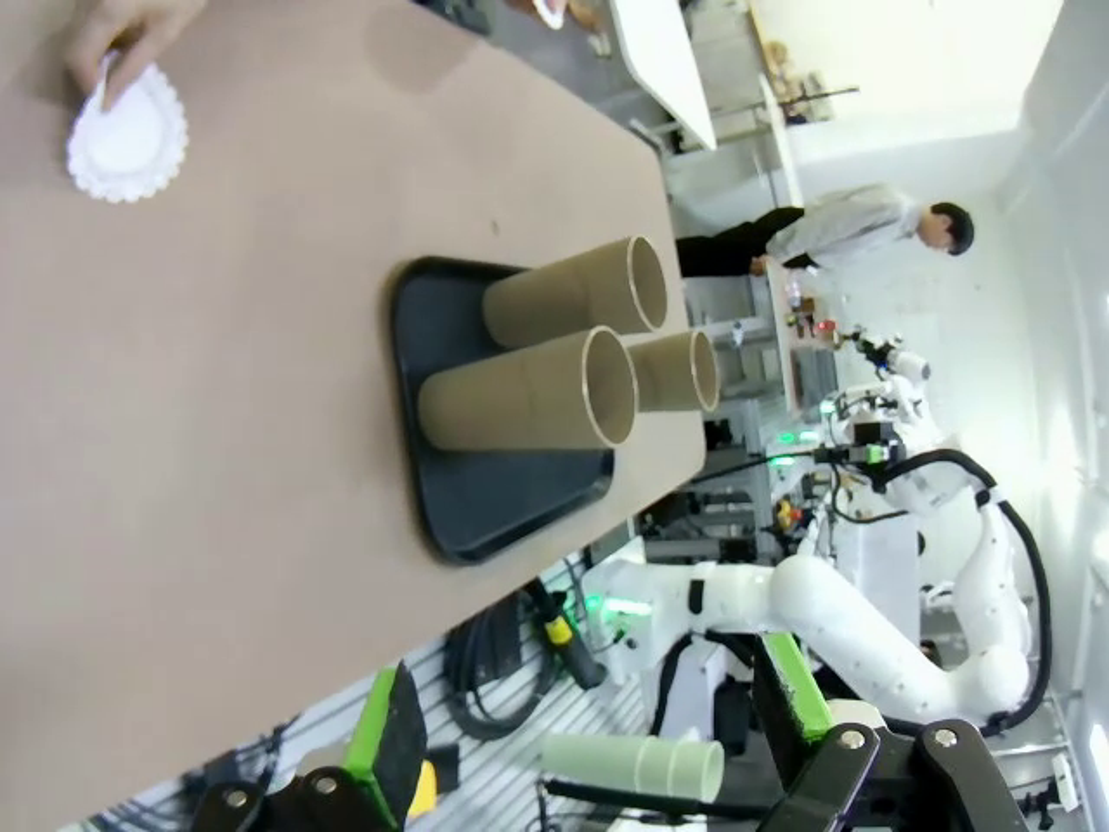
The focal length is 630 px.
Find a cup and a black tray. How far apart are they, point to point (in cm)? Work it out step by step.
Cup: at (610, 285), depth: about 50.5 cm
Black tray: at (482, 501), depth: about 56.0 cm
Difference in the image plane: about 21.3 cm
Depth difference = 56.0 - 50.5 = 5.5 cm
Straight-line distance = sqrt(difference in the image plane^2 + depth difference^2) = sqrt(21.3^2 + 5.5^2) = 22.0 cm
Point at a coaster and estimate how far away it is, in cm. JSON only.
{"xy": [125, 148], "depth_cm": 29.0}
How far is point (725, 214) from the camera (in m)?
4.087
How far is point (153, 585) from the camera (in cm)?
29.6
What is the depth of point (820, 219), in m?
2.243
